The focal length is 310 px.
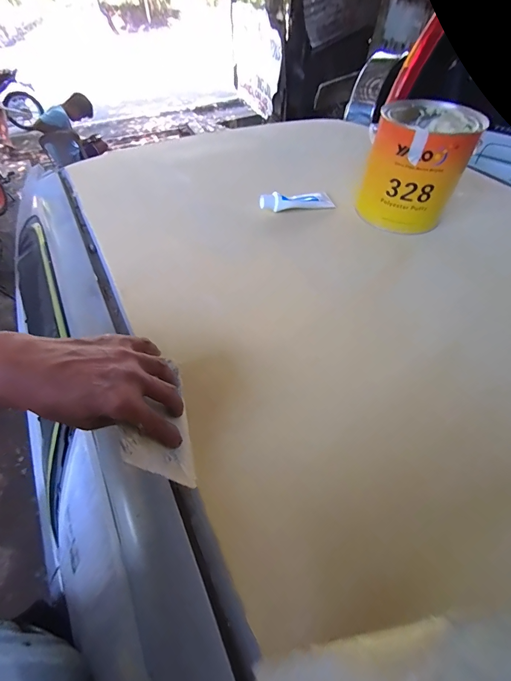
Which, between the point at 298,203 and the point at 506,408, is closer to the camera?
the point at 506,408

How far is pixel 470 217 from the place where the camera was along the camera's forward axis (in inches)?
23.98

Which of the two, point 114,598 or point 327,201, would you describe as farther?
point 327,201

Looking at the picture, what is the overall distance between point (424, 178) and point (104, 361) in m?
0.531

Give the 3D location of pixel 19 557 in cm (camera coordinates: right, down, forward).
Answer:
(-105.2, 96.8, 139.2)

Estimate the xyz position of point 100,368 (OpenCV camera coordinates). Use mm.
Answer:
(-127, 23, 255)

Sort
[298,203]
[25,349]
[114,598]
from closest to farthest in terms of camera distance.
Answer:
[25,349] < [114,598] < [298,203]

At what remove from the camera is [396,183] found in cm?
51.1

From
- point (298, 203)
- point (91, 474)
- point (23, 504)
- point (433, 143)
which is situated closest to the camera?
point (91, 474)

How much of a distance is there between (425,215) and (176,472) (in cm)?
55.4

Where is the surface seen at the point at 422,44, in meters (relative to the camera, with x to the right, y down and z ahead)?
(0.912, -1.611, 1.698)

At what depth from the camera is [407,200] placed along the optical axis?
52.1 centimetres

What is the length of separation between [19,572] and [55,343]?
5.720ft

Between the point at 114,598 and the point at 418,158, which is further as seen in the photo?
the point at 418,158

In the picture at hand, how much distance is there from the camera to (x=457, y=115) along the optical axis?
0.523m

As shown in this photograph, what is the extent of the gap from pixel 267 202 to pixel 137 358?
42.8 centimetres

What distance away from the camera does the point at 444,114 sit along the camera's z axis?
54.1 cm

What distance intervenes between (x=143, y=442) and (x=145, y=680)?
0.671 ft

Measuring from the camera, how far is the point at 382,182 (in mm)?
526

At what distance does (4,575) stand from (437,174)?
206.9cm

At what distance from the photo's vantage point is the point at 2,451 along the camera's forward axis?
5.437 feet

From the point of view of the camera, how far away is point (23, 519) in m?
1.466

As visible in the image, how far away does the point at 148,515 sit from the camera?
30.5 cm
